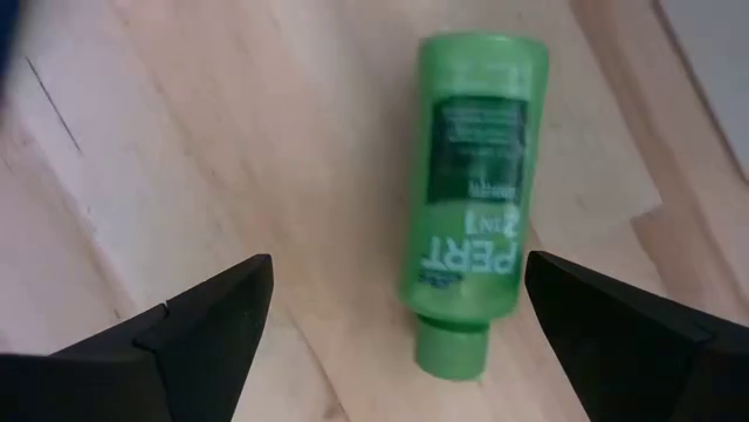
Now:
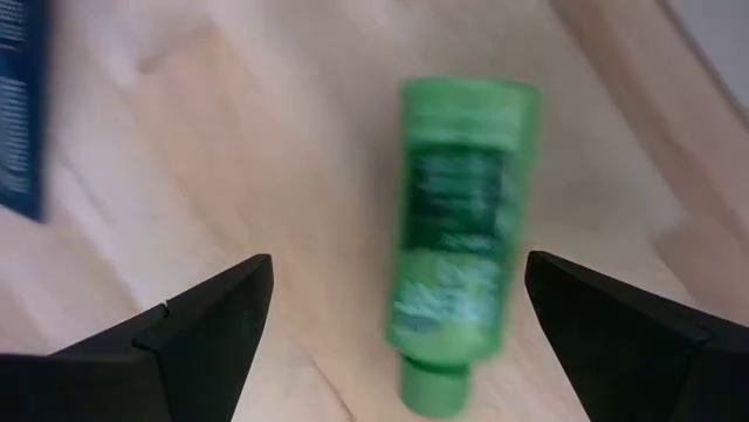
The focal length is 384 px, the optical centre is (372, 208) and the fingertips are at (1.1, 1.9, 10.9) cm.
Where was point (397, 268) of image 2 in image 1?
[417, 224]
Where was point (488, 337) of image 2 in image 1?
[510, 292]
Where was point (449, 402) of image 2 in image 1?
[468, 361]
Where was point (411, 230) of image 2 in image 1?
[431, 185]
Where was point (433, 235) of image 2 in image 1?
[459, 185]
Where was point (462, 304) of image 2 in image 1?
[490, 256]
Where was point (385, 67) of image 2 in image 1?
[404, 26]
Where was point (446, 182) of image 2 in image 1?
[472, 132]
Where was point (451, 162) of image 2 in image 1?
[476, 113]
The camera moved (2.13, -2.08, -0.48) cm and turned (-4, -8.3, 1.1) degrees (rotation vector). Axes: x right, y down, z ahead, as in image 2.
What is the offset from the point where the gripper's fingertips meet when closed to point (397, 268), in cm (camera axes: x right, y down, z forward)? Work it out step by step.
Same point in image 1: (417, 224)
Lens distortion: small
Without the rotation = (417, 224) rotated by (4, 8.3, -1.1) degrees = (475, 196)
Shift in x = 475 - 397 = 78 px
Pixels from centre = 475 - 372 = 103 px
Depth = (focal length * move right - pixels from centre * move ahead) / shift = (384 * 2.13 - 103 * (-0.48)) / 78 = (817.92 - (-49.44)) / 78 = 867.36 / 78 = 11.1 cm
Right of the camera = (x - centre x) * depth / focal length = (397 - 372) * 11.1 / 384 = 0.7 cm
Down from the camera = (y - centre y) * depth / focal length = (268 - 208) * 11.1 / 384 = 1.7 cm
From the fingertips = (right, down, depth) - fingertips = (0.7, 1.7, 11.1) - (1.1, 1.9, 10.9) = (-0.4, -0.2, 0.2) cm
If I closed now, would that point be between the fingertips? yes
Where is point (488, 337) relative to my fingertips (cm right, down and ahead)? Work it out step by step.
Same point in image 1: (510, 292)
Lens distortion: small
Without the rotation = (510, 292) rotated by (4, 8.3, -1.1) degrees = (576, 265)
Shift in x = 576 - 488 = 88 px
Pixels from centre = 576 - 372 = 204 px
Depth = (focal length * move right - pixels from centre * move ahead) / shift = (384 * 2.13 - 204 * (-0.48)) / 88 = (817.92 - (-97.92)) / 88 = 915.84 / 88 = 10.4 cm
Right of the camera = (x - centre x) * depth / focal length = (488 - 372) * 10.4 / 384 = 3.1 cm
Down from the camera = (y - centre y) * depth / focal length = (337 - 208) * 10.4 / 384 = 3.5 cm
From the fingertips = (right, down, depth) - fingertips = (3.1, 3.5, 10.4) - (1.1, 1.9, 10.9) = (2.0, 1.6, -0.5) cm
If I closed now, would that point be between the fingertips? maybe
